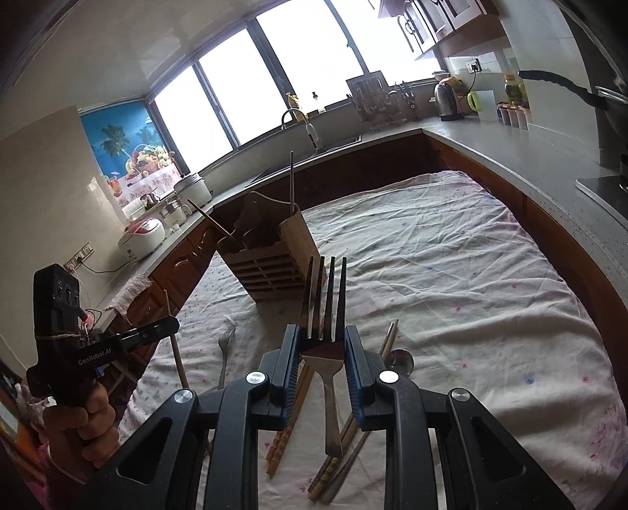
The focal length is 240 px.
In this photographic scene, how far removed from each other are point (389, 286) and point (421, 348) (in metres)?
0.112

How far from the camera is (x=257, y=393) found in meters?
0.070

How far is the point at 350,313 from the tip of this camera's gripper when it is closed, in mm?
198

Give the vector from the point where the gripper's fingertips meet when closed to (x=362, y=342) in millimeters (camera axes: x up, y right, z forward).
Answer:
(-52, 51, 146)

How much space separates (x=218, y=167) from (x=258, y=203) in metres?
1.850

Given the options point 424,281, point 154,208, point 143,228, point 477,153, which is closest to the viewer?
point 424,281

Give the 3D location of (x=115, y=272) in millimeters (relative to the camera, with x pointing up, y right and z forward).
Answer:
(-27, -1303, 1146)

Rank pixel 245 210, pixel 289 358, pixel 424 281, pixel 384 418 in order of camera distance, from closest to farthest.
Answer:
pixel 384 418 → pixel 289 358 → pixel 424 281 → pixel 245 210

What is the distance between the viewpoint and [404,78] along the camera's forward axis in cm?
129.7

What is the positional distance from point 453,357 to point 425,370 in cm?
3.2

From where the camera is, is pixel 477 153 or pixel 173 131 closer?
pixel 477 153

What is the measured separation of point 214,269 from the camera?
647 mm

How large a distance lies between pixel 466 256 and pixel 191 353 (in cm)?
49.0

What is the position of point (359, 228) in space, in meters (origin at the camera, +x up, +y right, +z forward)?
(0.085, 0.085, 0.495)

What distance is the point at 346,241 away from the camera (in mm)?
473

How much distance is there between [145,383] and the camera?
1.199 ft

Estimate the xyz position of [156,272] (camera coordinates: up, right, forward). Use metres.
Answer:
(-0.021, -0.804, 1.005)

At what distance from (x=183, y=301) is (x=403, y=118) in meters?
1.699

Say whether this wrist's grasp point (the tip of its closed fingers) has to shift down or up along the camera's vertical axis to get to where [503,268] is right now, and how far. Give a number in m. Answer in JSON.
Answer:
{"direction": "up", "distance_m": 0.037}

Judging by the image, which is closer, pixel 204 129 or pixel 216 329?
pixel 216 329

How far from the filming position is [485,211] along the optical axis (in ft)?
1.169

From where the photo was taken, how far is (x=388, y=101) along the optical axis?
3.963 ft

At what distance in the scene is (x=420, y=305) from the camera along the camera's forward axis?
0.914ft

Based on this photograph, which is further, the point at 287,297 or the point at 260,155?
the point at 260,155

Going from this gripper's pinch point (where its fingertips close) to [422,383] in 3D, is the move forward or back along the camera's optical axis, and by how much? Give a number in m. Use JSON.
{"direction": "forward", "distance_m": 0.072}

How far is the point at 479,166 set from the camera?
0.503 metres

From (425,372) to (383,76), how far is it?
167.2 cm
